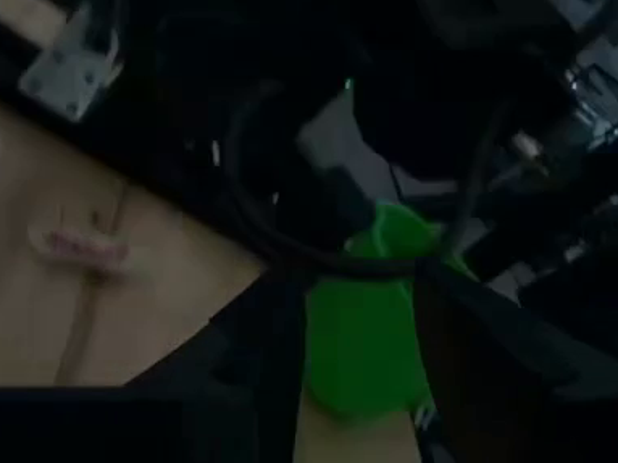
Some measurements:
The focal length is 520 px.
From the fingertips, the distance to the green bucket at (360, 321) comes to 28.0 cm.
